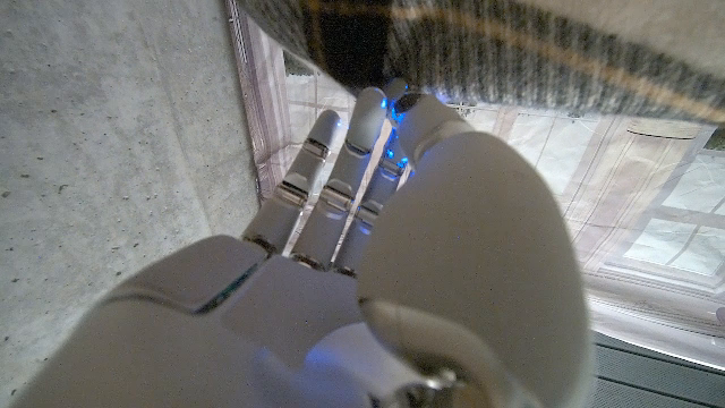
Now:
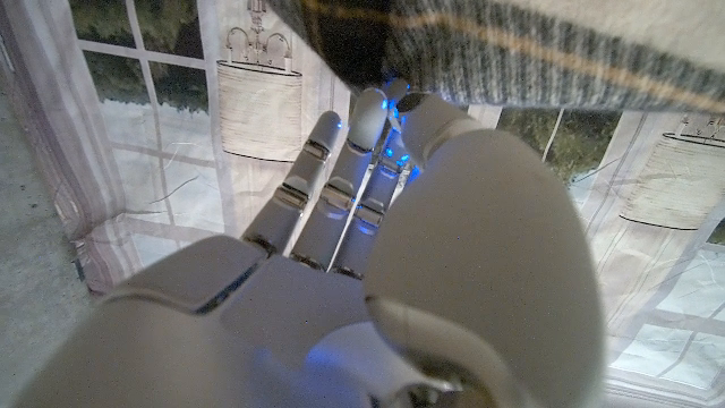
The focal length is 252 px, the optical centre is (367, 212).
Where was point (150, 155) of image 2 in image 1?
[309, 107]
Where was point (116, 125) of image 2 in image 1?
[292, 89]
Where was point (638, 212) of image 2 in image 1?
[642, 127]
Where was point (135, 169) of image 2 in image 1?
[299, 116]
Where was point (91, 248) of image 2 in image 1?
[268, 168]
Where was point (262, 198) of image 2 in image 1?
hidden
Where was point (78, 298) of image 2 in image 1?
[255, 203]
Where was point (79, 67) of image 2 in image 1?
[279, 56]
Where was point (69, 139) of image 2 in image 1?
[267, 100]
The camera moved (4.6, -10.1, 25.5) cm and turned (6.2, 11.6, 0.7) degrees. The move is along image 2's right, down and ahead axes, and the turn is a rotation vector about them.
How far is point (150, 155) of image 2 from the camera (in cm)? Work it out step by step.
Same point in image 1: (309, 107)
Lens distortion: small, but non-square pixels can throw off triangulation
Depth ~ 38.8 cm
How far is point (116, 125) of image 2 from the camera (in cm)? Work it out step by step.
Same point in image 1: (292, 89)
Lens distortion: small, but non-square pixels can throw off triangulation
Depth ~ 37.5 cm
